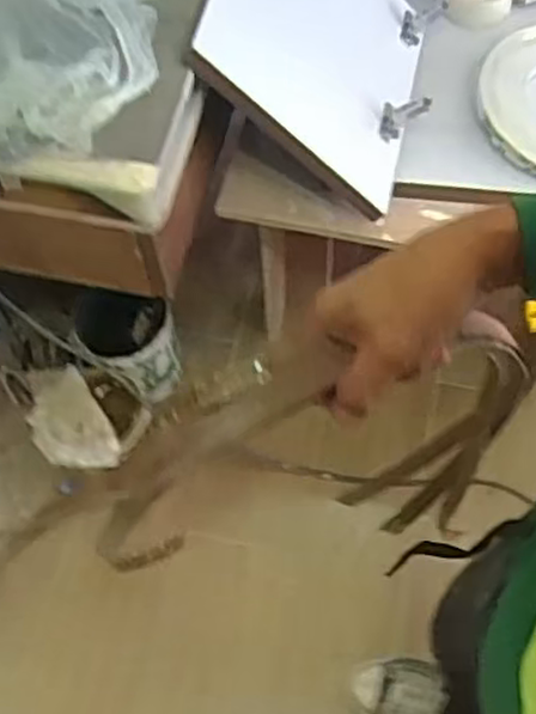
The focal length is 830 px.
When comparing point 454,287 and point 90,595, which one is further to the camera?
point 90,595

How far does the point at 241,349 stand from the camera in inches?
58.99

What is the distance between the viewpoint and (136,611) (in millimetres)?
1433

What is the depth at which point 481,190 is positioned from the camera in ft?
3.685

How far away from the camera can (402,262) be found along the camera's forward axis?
492 mm

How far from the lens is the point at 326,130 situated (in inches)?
48.43

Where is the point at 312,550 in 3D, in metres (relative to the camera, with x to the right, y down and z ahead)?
(0.079, 0.338, 1.446)

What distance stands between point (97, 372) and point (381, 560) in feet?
1.900

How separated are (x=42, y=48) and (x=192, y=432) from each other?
20.19 inches

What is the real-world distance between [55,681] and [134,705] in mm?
139

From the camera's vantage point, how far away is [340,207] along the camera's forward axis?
112.2cm

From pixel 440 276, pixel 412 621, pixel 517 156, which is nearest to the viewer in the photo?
pixel 440 276

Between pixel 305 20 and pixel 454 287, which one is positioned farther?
pixel 305 20

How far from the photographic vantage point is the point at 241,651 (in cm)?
143.0

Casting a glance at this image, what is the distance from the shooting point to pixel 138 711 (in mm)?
1393

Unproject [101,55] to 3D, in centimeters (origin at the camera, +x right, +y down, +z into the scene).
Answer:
(-16.3, -29.5, 81.0)

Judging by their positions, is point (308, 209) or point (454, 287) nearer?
point (454, 287)

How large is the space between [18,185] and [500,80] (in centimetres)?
67.3

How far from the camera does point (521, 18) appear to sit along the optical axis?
1.199 m

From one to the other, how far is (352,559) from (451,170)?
2.260 ft

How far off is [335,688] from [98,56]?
3.545 ft

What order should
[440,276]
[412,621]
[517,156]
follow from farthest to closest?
[412,621] → [517,156] → [440,276]

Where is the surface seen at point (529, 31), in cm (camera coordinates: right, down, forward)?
(37.5, -46.7, 118.0)
